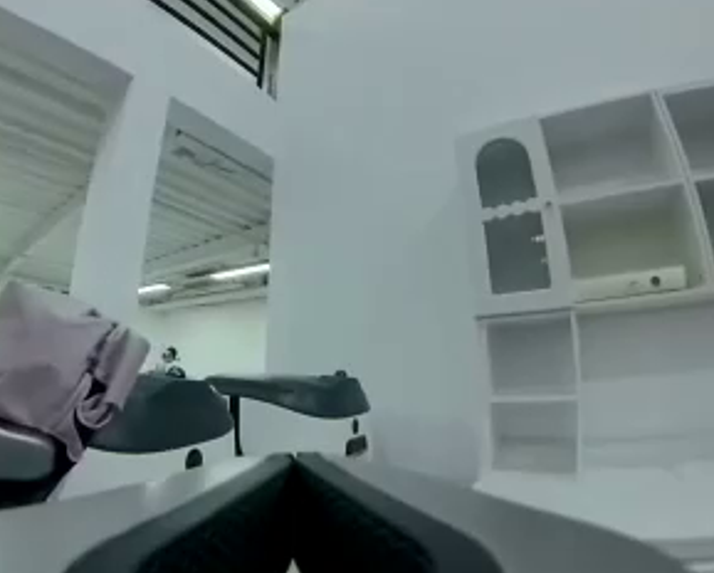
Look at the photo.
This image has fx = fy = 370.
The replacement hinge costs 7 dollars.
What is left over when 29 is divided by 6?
The remainder is 5.
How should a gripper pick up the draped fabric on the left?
Pinch a fold and lift gently.
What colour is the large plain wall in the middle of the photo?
The wall is white.
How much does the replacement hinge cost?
The replacement hinge costs 7 dollars.
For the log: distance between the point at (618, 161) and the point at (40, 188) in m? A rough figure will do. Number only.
4.0
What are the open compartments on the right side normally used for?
They are normally used for storing or displaying things.
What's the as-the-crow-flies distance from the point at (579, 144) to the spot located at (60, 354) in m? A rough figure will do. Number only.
1.6
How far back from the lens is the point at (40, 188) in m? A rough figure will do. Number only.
2.5
